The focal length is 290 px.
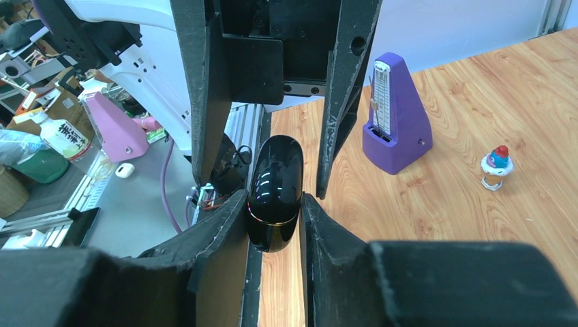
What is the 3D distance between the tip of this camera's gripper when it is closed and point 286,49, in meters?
0.10

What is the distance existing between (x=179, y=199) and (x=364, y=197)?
423 millimetres

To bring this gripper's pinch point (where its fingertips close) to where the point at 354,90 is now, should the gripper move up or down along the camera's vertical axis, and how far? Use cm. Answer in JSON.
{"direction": "up", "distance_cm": 6.0}

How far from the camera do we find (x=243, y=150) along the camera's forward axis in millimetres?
729

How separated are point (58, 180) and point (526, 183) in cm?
341.9

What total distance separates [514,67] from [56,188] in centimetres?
332.6

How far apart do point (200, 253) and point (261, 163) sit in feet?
0.21

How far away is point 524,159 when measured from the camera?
0.47 m

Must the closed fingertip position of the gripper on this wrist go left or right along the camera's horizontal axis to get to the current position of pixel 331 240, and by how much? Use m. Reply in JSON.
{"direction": "right", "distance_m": 0.019}

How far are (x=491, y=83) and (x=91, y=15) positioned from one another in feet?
2.33

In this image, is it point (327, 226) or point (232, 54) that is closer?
point (327, 226)

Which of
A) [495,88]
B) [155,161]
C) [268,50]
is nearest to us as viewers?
[268,50]

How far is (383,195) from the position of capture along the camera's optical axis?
515 millimetres

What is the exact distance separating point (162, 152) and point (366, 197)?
605 mm

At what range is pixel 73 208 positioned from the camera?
0.77 m

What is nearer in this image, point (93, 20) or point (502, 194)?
point (93, 20)

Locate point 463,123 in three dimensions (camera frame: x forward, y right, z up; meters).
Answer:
(0.559, 0.342, 0.074)

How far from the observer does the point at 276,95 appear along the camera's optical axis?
207 mm

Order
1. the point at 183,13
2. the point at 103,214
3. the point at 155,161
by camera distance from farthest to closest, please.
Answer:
1. the point at 155,161
2. the point at 103,214
3. the point at 183,13

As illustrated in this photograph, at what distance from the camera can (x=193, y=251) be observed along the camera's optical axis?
0.237 ft

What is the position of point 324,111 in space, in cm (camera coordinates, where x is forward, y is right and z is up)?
(15.3, 2.0, 2.6)

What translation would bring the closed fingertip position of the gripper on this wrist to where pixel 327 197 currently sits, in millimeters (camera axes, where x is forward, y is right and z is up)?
(402, 84, -50)

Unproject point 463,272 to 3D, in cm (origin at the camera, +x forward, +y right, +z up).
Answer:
(3.3, 2.0, -1.2)

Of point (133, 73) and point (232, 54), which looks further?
point (133, 73)

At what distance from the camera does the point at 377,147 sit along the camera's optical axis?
0.53m

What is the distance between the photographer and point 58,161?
8.876ft

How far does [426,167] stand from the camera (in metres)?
0.52
